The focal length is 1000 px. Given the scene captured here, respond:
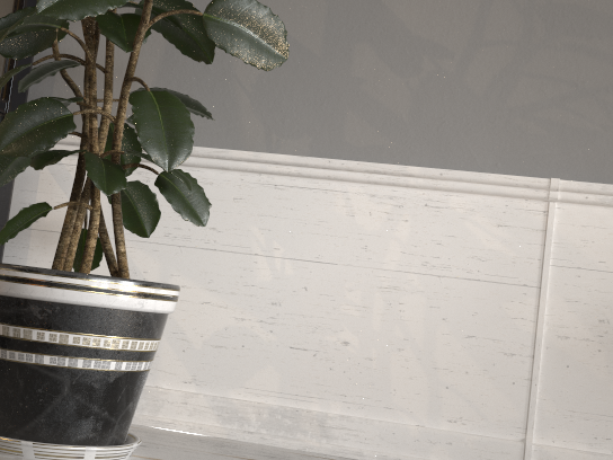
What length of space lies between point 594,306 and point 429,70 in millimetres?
580

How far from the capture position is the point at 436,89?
2071mm

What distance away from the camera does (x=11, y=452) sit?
1543 mm

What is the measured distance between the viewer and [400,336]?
2.03m

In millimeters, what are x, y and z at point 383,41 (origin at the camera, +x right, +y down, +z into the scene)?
(163, -399, 2101)

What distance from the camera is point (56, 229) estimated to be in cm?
220

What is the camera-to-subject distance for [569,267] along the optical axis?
199 centimetres

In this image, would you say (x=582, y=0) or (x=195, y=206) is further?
(x=582, y=0)

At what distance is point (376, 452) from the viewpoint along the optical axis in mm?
2000

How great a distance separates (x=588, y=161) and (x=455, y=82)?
0.31 meters

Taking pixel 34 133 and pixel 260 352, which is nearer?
pixel 34 133

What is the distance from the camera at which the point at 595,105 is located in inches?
79.1

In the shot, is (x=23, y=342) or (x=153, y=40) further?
(x=153, y=40)

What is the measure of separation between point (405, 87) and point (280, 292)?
50cm

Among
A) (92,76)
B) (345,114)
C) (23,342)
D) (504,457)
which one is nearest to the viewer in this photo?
(23,342)

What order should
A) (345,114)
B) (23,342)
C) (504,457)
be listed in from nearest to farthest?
(23,342)
(504,457)
(345,114)

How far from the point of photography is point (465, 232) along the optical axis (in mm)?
2030

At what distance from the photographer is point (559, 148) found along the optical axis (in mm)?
2014

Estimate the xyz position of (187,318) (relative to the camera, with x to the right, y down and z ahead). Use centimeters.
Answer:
(-25, 19, 212)

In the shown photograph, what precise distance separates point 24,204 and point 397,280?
85 centimetres

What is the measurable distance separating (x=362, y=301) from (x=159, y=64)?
688 mm

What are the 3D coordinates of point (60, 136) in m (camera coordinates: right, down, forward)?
(-0.39, -0.15, 1.58)

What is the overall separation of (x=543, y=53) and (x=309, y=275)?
0.66 metres
